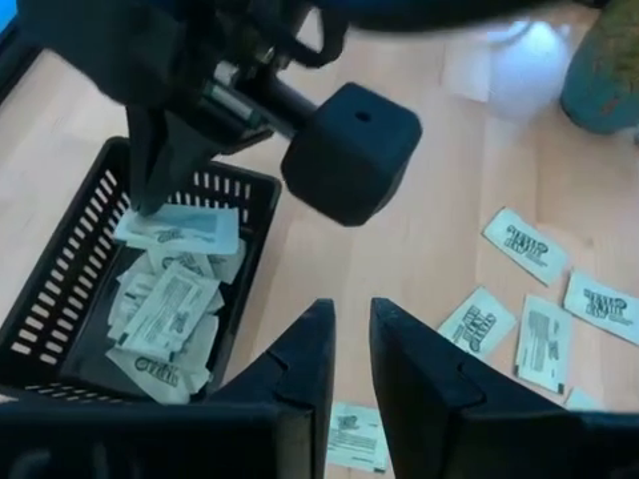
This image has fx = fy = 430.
Please compare the packet at (179,228) and point (133,298) and say which is nearer to the camera.
Answer:
The packet at (179,228)
Tell me the distance from the viewpoint to point (28,361).
Answer:
21.9 cm
Along the viewing direction, how far away is the bin at (56,300)?
Answer:
23.2 cm
